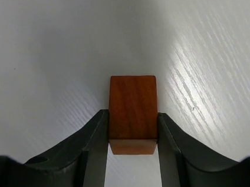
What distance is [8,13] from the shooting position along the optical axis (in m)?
0.14

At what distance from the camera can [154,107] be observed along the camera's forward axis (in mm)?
139

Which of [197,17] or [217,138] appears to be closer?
[197,17]

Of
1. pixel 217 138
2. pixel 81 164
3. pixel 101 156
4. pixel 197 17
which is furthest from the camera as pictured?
pixel 217 138

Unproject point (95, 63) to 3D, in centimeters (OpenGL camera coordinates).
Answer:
(-1.9, 1.9, -14.8)

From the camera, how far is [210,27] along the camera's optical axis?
0.14 m

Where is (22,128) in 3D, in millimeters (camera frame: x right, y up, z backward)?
(-71, -24, -165)

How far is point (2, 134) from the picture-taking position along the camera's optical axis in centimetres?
16.7

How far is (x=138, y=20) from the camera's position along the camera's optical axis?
0.456ft

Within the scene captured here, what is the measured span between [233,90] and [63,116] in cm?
11.5

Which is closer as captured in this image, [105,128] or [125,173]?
[105,128]

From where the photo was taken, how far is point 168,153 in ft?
0.32

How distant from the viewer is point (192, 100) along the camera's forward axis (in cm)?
15.4

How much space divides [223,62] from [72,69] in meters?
0.10

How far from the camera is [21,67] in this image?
15.1cm

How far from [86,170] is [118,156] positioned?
89 mm

